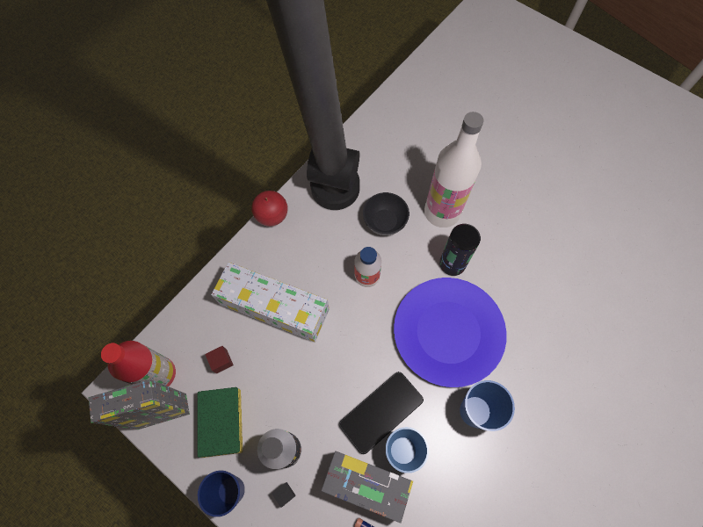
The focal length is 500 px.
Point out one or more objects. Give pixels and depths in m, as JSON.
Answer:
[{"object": "cup", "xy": [220, 493], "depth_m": 0.848}, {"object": "box", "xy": [138, 406], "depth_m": 0.738}, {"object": "bottle", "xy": [454, 175], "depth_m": 0.853}]

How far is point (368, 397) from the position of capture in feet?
2.950

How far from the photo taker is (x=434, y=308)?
3.160ft

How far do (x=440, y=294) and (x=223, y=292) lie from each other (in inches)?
16.15

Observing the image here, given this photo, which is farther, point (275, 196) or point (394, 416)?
point (275, 196)

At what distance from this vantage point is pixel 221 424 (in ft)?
2.835

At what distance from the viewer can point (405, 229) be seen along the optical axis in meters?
1.030

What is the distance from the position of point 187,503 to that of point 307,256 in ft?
3.157

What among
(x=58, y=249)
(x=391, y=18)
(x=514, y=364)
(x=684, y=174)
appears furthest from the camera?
(x=391, y=18)

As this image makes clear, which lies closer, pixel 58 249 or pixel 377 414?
pixel 377 414

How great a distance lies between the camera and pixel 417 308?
95.9 cm

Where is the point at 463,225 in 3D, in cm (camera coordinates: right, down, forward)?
(19.8, -6.8, 88.4)

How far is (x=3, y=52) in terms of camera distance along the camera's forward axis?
7.044 feet

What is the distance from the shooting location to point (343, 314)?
0.965 m

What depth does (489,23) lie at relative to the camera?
1.236 metres

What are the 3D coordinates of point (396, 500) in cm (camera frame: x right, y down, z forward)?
(7.1, 36.9, 77.9)

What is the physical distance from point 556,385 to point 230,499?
608 mm

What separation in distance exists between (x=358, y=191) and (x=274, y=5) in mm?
549
